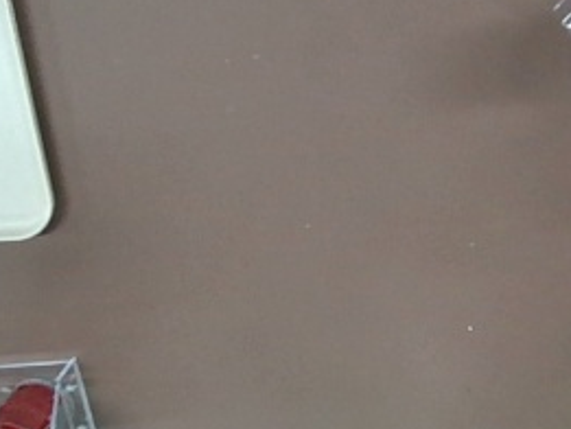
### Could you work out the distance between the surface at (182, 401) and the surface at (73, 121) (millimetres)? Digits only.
246

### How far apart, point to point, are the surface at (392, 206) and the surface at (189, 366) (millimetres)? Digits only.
218

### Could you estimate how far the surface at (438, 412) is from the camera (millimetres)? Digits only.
715

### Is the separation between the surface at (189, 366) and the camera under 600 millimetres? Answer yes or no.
No

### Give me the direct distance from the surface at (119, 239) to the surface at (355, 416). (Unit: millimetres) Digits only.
237

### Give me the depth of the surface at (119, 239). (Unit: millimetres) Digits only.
698

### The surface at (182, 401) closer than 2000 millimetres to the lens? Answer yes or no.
Yes

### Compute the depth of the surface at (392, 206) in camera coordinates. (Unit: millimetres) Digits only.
648

